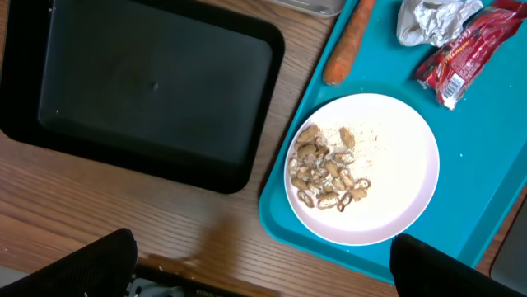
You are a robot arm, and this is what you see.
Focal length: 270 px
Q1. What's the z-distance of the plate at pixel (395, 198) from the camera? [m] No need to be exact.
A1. 0.34 meters

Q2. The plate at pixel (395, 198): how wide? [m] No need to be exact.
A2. 0.19 meters

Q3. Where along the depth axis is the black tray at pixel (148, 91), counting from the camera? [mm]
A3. 308 millimeters

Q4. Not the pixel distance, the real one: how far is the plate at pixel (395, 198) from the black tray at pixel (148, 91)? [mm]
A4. 329 millimeters

